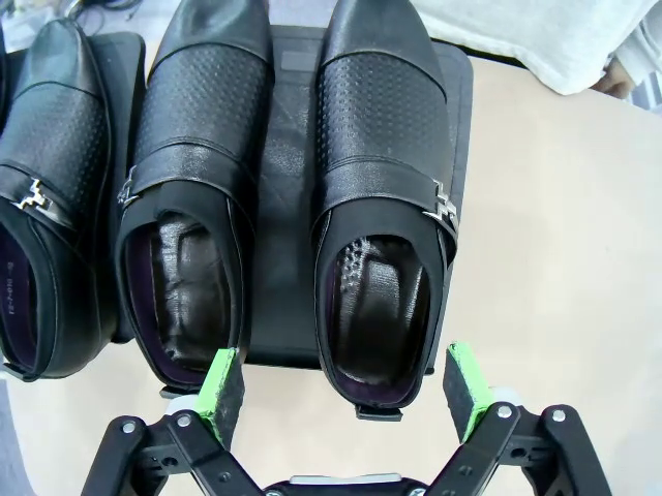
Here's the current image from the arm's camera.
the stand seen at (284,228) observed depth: 259 mm
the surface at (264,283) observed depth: 268 mm
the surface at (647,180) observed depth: 364 mm
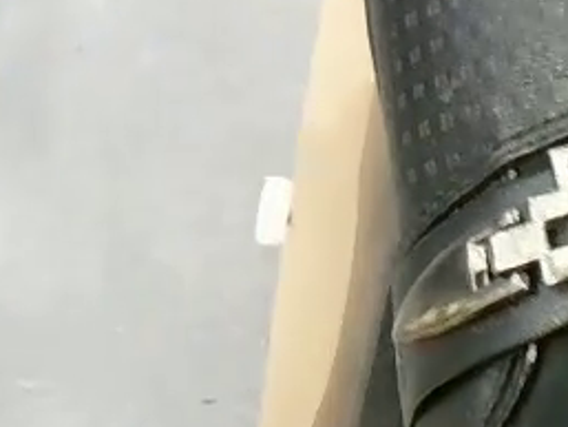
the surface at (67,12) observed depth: 1147 mm
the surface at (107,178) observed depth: 1138 mm
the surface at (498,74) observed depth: 99 mm
